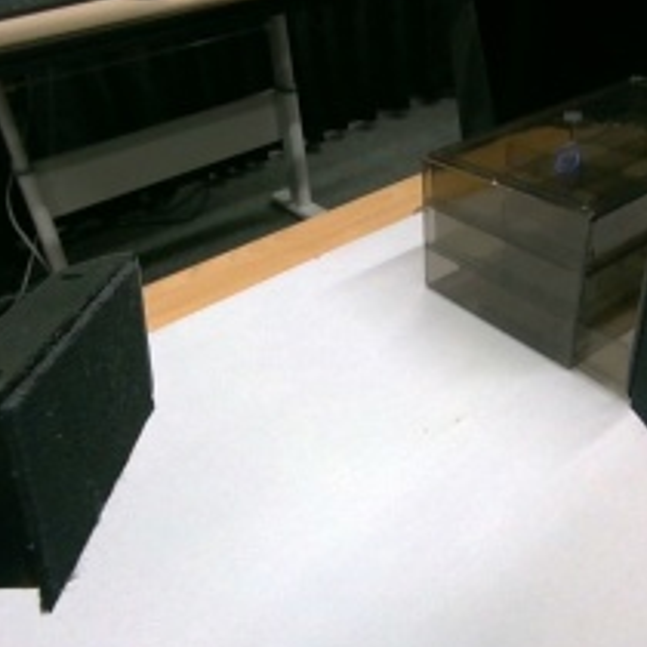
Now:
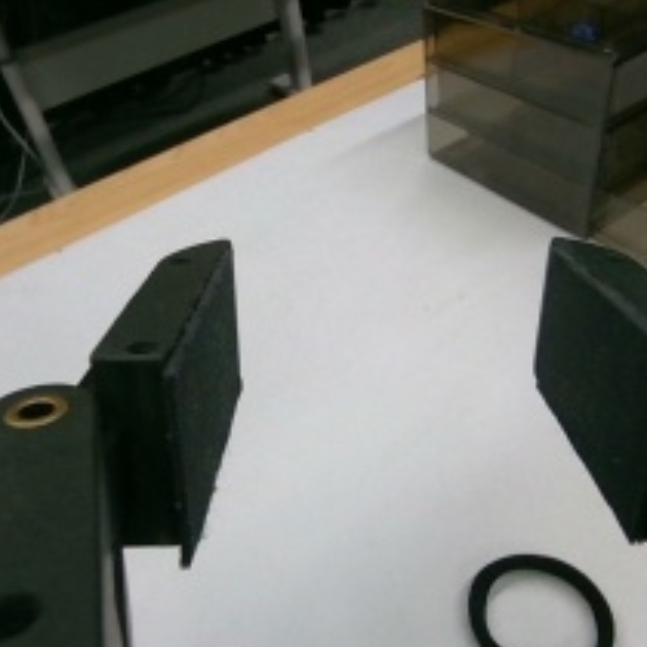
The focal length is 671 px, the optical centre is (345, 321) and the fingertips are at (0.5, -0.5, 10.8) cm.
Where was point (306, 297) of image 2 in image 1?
[311, 415]
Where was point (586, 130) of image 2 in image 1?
[568, 274]
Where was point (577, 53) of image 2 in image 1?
[559, 208]
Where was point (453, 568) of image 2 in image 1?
out of view
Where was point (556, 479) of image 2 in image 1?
[553, 600]
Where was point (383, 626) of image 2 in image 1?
out of view
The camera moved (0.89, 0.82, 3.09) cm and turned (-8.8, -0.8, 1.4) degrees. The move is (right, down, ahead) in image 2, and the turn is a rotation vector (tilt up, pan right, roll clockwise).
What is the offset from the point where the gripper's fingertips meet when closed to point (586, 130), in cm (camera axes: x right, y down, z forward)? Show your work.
In image 1: (568, 274)
Lens distortion: small
With the camera's turn undone = (568, 274) rotated by (8.8, 0.8, -1.4) degrees = (581, 162)
Shift in y = 162 - 130 = 32 px
Pixels from centre = 162 - 321 = -159 px
Depth = (focal length · move down - pixels from centre · move ahead) / shift = (671 · 0.82 - (-159) · 3.09) / 32 = (550.22 - (-491.31)) / 32 = 1041.53 / 32 = 32.5 cm
Right of the camera = (x - centre x) · depth / focal length = (586 - 345) · 32.5 / 671 = 11.7 cm
Down from the camera = (y - centre y) · depth / focal length = (130 - 321) · 32.5 / 671 = -9.3 cm
From the fingertips = (right, down, depth) - fingertips = (11.7, -9.3, 32.5) - (0.5, -0.5, 10.8) = (11.2, -8.8, 21.7) cm
Would the fingertips close on that exact spot? no
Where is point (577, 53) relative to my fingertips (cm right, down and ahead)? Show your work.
In image 1: (559, 208)
Lens distortion: small
With the camera's turn undone = (559, 208) rotated by (8.8, 0.8, -1.4) degrees = (574, 92)
Shift in y = 92 - 53 = 39 px
Pixels from centre = 92 - 321 = -229 px
Depth = (focal length · move down - pixels from centre · move ahead) / shift = (671 · 0.82 - (-229) · 3.09) / 39 = (550.22 - (-707.61)) / 39 = 1257.83 / 39 = 32.3 cm
Right of the camera ≈ 11.3 cm
Down from the camera ≈ -13.0 cm
From the fingertips = (right, down, depth) - fingertips = (11.3, -13.0, 32.3) - (0.5, -0.5, 10.8) = (10.8, -12.5, 21.5) cm
Would the fingertips close on that exact spot? no
